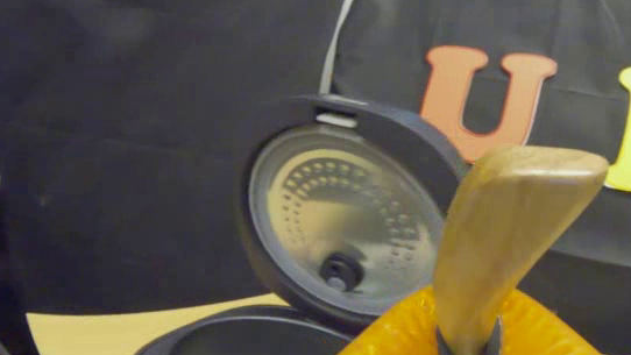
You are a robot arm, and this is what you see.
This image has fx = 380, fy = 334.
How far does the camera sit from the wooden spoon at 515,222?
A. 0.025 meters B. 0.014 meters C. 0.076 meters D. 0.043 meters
C
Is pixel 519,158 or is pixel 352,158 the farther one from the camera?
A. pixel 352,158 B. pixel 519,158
A
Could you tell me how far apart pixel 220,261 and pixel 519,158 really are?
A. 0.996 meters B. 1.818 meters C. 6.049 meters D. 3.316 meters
A
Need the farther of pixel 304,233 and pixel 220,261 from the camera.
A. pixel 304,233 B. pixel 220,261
B
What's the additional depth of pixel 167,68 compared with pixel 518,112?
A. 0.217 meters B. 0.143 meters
A
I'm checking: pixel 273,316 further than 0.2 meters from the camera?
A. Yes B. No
A
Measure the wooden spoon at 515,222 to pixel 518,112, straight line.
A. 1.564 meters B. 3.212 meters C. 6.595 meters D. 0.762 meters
D
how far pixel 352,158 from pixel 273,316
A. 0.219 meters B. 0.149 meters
A
